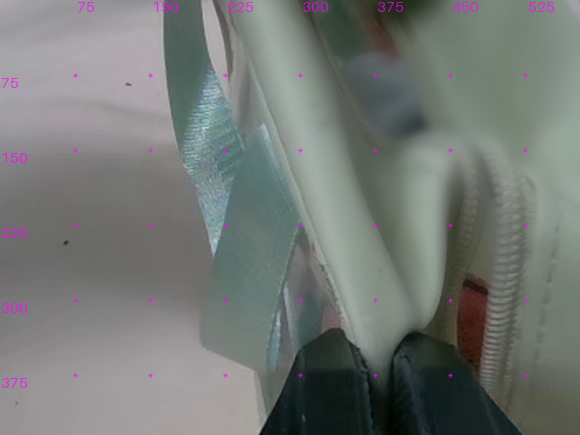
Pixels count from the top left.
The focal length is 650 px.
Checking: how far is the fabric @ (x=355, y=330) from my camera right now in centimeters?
approximately 8.6 centimeters
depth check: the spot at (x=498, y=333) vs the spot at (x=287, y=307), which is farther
the spot at (x=287, y=307)
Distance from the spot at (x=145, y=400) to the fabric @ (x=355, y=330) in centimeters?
approximately 16.8 centimeters
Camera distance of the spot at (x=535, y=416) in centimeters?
approximately 10.7 centimeters
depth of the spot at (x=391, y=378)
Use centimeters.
approximately 8.4 centimeters
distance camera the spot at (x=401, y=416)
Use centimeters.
approximately 7.7 centimeters
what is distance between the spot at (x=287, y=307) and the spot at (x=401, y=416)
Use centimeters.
approximately 5.1 centimeters
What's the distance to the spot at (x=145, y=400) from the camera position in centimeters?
approximately 23.3 centimeters
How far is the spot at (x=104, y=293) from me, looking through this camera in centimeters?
approximately 26.5 centimeters
